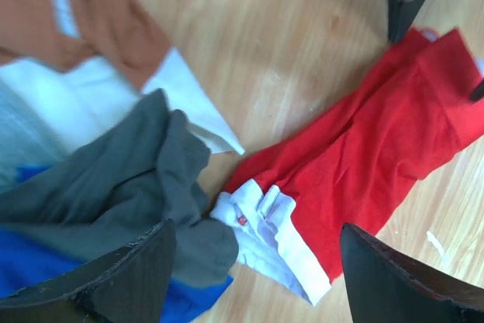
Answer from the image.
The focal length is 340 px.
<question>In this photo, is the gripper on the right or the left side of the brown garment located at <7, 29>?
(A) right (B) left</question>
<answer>(A)</answer>
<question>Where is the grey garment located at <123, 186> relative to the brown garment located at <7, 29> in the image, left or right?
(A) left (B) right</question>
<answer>(B)</answer>
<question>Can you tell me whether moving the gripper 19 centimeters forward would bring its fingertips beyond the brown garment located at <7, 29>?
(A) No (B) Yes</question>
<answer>(B)</answer>
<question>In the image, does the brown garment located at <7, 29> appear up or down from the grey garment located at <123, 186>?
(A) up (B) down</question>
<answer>(A)</answer>
